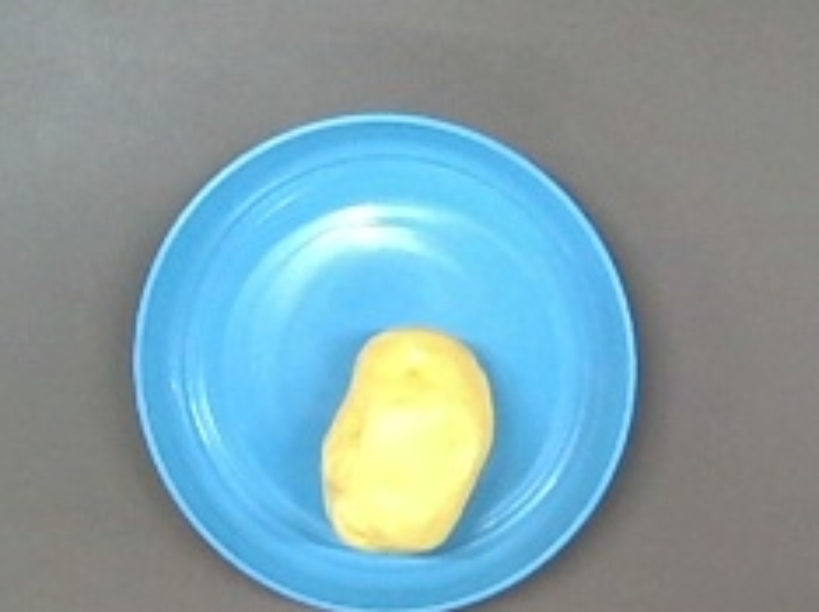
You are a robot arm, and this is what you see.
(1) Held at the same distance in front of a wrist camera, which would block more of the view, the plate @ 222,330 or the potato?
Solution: the plate
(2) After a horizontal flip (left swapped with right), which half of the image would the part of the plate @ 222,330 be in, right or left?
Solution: right
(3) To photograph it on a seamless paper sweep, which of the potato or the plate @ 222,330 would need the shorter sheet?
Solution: the potato
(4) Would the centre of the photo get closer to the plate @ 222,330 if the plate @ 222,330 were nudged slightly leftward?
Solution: no
